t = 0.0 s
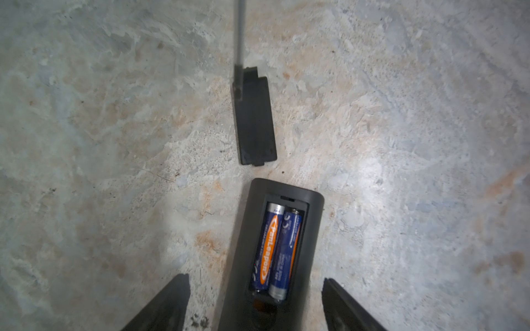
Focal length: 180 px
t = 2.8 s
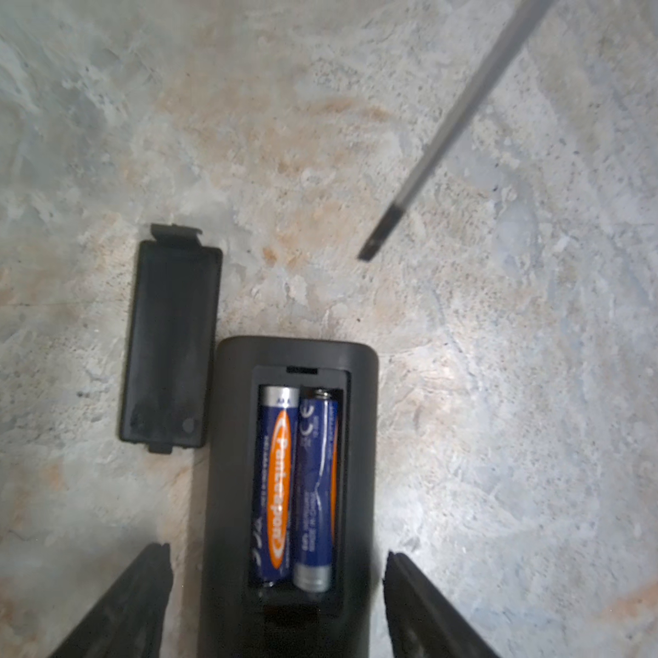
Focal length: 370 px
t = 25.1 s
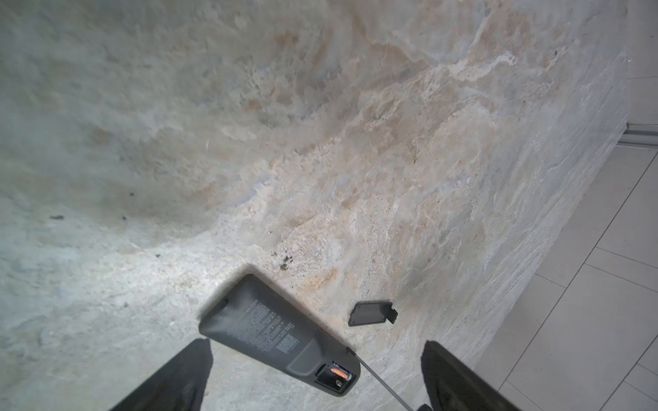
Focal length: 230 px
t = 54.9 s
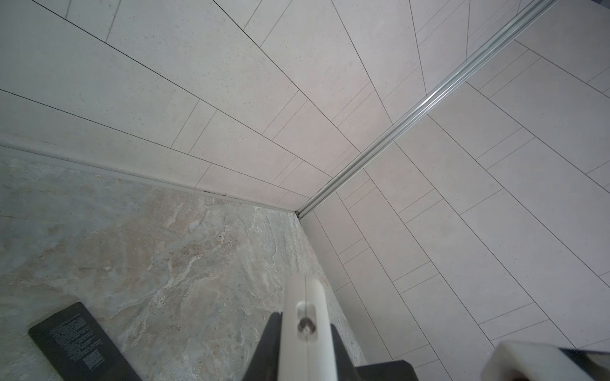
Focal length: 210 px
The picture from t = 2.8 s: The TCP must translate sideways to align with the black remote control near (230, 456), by 0.01 metres left.
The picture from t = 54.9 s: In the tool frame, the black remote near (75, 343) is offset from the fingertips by 0.24 metres left, 0.15 metres down and 0.09 metres forward.
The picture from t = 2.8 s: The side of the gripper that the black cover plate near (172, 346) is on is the left.
